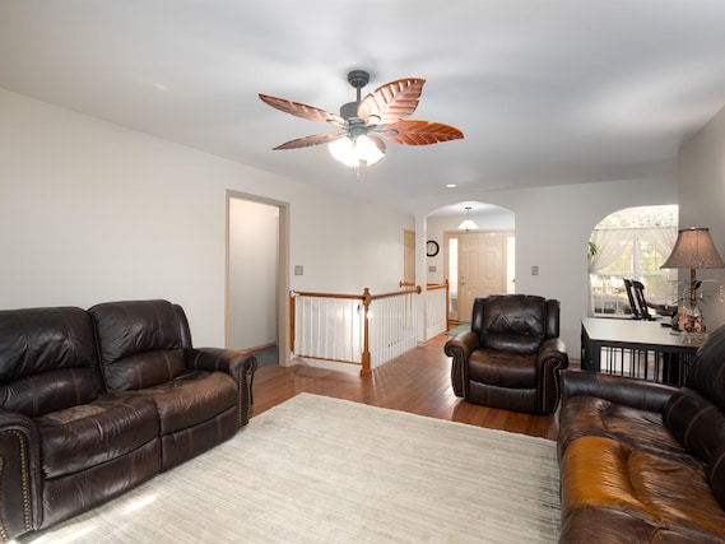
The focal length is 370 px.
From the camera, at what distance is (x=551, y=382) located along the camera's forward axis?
3.30 metres

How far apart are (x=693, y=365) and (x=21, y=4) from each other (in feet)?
12.6

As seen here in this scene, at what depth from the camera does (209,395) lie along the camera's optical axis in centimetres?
259

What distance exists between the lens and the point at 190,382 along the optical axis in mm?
2664

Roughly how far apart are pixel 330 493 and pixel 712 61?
10.9 ft

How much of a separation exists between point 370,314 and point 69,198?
3.23m

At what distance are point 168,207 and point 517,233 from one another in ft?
15.4

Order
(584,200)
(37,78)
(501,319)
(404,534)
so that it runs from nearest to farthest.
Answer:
(404,534), (37,78), (501,319), (584,200)

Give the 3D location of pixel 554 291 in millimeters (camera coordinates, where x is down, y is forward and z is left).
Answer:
(275, 5405, -2772)

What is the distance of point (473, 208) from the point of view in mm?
7544

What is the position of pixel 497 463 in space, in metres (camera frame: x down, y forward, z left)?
(1.29, 2.53, -0.91)

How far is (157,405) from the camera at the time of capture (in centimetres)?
230

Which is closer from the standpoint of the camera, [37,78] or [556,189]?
[37,78]

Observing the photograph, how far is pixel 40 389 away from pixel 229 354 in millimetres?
1160

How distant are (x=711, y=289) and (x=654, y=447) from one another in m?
2.02

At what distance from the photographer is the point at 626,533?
1.14 m

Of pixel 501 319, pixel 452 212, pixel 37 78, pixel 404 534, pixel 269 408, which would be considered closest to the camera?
pixel 404 534

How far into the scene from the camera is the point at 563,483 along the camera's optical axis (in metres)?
1.61

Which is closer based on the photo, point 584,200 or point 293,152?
point 293,152

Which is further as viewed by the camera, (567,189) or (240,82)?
(567,189)

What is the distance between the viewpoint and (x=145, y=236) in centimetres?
327

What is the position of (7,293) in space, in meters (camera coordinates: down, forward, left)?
(0.14, 2.45, 2.38)

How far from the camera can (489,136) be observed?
3.33 metres
